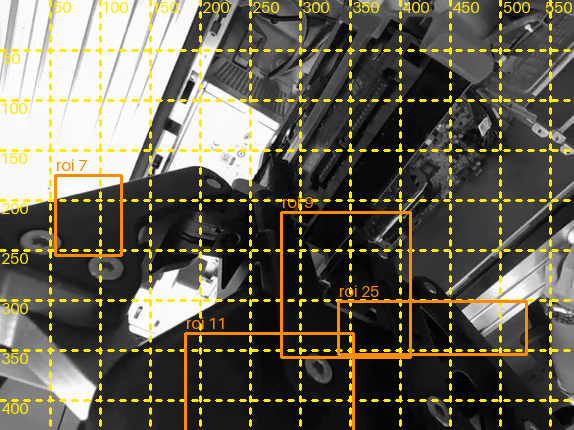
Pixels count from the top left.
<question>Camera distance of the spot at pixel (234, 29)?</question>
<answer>about 25.8 centimeters</answer>
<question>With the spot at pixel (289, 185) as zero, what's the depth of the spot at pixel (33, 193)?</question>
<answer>about 38.2 centimeters</answer>
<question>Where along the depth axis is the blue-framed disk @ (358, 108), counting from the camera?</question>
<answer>about 11.7 centimeters</answer>
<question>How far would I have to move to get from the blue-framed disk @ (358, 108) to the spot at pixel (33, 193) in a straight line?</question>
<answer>about 57.3 centimeters</answer>
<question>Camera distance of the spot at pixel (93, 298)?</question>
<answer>about 6.2 centimeters</answer>
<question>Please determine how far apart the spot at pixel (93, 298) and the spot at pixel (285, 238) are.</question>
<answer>about 4.8 centimeters</answer>
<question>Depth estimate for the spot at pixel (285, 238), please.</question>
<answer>about 9.6 centimeters</answer>
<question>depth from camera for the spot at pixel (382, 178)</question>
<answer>about 12.2 centimeters</answer>
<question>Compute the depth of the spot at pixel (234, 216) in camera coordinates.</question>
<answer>about 11.2 centimeters</answer>
